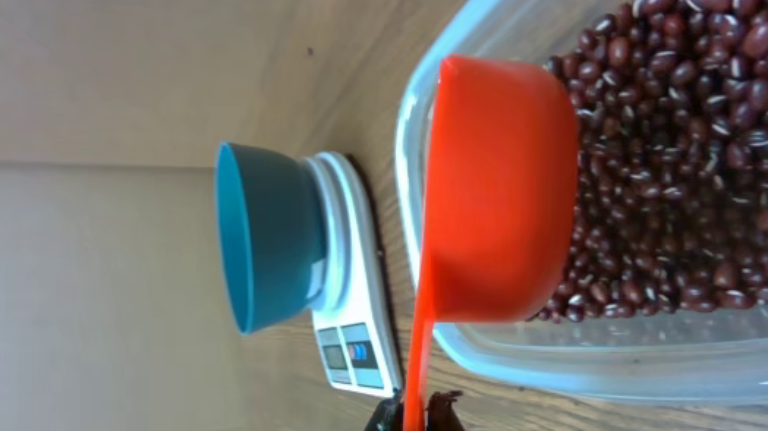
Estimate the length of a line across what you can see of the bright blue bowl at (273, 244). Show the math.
Physical span ~ 13.6 cm
Edge pixels: (263, 150), (280, 319)
Span in pixels = sqrt((280 - 263)**2 + (319 - 150)**2) = 170 px
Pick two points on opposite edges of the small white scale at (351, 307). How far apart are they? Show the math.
Physical span ~ 21.4 cm
Edge pixels: (322, 152), (365, 393)
Span in pixels = sqrt((365 - 322)**2 + (393 - 152)**2) = 245 px
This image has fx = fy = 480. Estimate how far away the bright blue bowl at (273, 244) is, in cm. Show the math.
Distance from the camera = focal length * physical span / span in pixels = 480 * 13.6 / 170 = 38.4 cm
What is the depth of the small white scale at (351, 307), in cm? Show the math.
Distance from the camera = focal length * physical span / span in pixels = 480 * 21.4 / 245 = 41.9 cm
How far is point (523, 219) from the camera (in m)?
0.092
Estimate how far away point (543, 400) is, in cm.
24.1
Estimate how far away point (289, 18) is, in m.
0.568
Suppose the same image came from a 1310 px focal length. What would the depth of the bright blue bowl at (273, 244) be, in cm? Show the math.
Distance from the camera = focal length * physical span / span in pixels = 1310 * 13.6 / 170 = 104.8 cm
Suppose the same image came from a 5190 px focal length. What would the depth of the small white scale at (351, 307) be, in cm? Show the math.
Distance from the camera = focal length * physical span / span in pixels = 5190 * 21.4 / 245 = 453.3 cm
